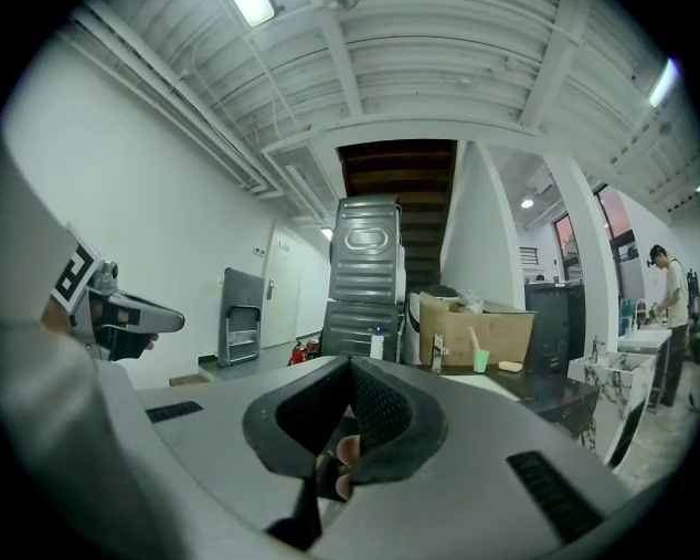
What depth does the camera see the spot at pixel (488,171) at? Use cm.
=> The scene depth at the spot at pixel (488,171) is 103 cm.
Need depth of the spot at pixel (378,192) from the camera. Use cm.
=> Judging by eye, the spot at pixel (378,192) is 202 cm from the camera.
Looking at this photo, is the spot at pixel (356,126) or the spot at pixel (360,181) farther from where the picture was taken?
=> Seen from the camera, of the spot at pixel (356,126) and the spot at pixel (360,181) the further one is the spot at pixel (360,181).
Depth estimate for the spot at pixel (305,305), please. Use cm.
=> Relative to the camera, the spot at pixel (305,305) sits at a depth of 362 cm.
